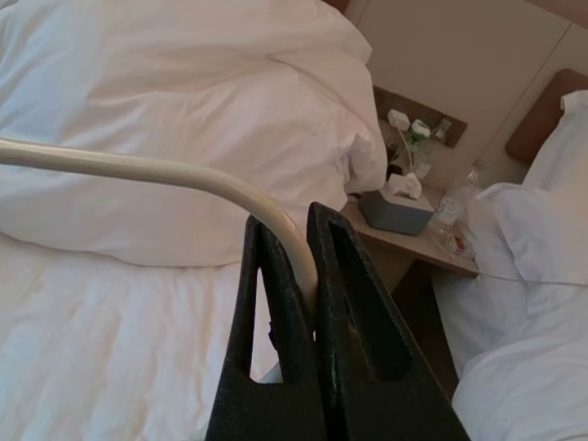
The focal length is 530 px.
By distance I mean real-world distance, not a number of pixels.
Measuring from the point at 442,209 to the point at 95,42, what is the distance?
3.663 feet

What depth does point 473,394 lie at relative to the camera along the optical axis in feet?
3.382

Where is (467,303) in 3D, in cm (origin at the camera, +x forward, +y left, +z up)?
(141.6, -45.7, -22.1)

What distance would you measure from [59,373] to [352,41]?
847mm

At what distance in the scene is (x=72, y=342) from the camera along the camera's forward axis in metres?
0.671

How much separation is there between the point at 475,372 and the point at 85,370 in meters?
0.760

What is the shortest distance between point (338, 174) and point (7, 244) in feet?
1.932

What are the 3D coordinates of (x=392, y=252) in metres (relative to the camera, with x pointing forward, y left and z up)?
(1.479, -0.270, -0.089)

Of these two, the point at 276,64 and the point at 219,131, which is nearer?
the point at 219,131

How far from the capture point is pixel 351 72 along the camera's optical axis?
1.105 metres

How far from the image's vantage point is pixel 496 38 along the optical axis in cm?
154.9

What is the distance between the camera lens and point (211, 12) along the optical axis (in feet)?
2.809

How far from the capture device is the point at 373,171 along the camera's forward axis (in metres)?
1.118

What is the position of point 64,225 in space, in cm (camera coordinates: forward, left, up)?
(75.3, 33.9, -0.7)

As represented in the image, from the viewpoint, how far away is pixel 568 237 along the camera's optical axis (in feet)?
4.176

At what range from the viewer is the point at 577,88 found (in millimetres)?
1613

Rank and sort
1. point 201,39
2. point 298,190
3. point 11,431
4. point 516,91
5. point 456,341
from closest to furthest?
point 11,431 → point 201,39 → point 298,190 → point 456,341 → point 516,91

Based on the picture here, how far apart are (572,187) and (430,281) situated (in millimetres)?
480

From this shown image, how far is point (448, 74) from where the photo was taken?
1604mm

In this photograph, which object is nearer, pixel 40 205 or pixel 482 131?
pixel 40 205

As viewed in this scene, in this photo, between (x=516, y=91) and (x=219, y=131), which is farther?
(x=516, y=91)

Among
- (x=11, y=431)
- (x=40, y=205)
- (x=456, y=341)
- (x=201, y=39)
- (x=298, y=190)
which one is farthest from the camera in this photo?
(x=456, y=341)

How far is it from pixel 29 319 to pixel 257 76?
52.8cm
